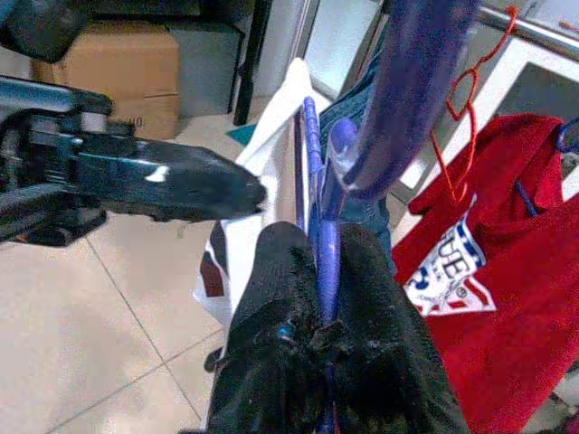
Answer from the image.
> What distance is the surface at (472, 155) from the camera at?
Measured from the camera, the surface at (472, 155) is 54.3 cm away.
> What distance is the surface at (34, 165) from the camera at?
Measured from the camera, the surface at (34, 165) is 13.0 cm away.
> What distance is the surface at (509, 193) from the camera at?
Measured from the camera, the surface at (509, 193) is 47.8 cm away.
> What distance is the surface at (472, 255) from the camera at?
Measured from the camera, the surface at (472, 255) is 49.6 cm away.
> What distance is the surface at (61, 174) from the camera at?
Measured from the camera, the surface at (61, 174) is 13.0 cm away.
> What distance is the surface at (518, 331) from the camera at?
Measured from the camera, the surface at (518, 331) is 41.4 cm away.
